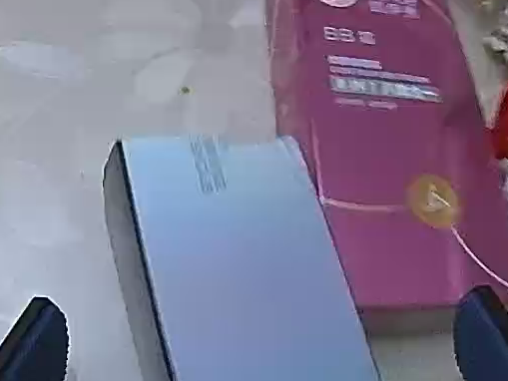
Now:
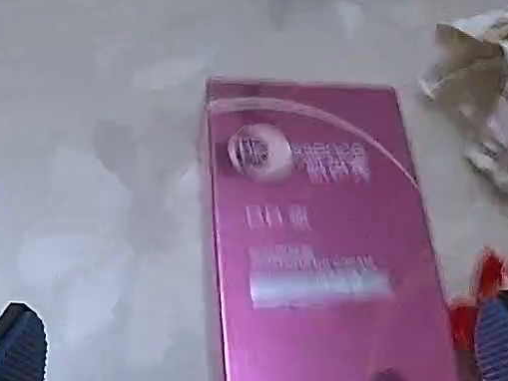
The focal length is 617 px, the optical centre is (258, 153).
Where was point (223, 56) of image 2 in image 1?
out of view
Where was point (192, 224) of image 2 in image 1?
[251, 44]
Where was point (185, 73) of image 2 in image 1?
out of view
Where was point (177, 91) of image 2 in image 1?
out of view
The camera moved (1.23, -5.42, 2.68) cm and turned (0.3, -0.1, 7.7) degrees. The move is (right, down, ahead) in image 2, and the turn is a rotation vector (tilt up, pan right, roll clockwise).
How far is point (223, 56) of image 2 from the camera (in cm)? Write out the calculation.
In image 1: out of view, so can't triangulate
Estimated depth: about 20.9 cm
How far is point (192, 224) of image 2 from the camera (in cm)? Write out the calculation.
In image 1: (251, 44)
Lens distortion: small
Corrected for the turn = (251, 44) rotated by (-0.3, 0.1, -7.7) degrees = (238, 49)
Parallax in y = 49 - 224 = -175 px
Pixels from centre = 49 - 153 = -104 px
Depth = (focal length * move down - pixels from centre * move ahead) / parallax = (617 * (-5.42) - (-104) * 2.68) / (-175) = (-3344.14 - (-278.72)) / (-175) = -3065.42 / (-175) = 17.5 cm
